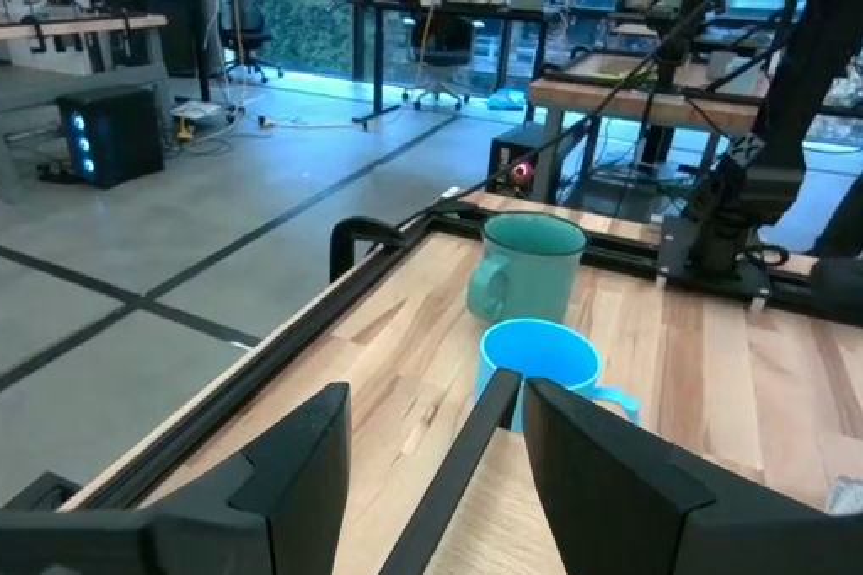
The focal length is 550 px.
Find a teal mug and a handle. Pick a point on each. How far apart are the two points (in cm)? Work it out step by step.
Teal mug: at (541, 280), depth ≈ 54.1 cm
Handle: at (486, 292), depth ≈ 54.4 cm
Offset across the image ≈ 5.6 cm
Depth offset = 54.4 - 54.1 = 0.3 cm
Straight-line distance = √(offset across the image² + depth offset²) = √(5.6² + 0.3²) = 5.6 cm
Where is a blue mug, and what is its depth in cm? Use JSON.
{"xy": [531, 346], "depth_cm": 43.4}
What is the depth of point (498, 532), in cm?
20.2
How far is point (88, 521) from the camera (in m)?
0.035
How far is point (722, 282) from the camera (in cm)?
64.9
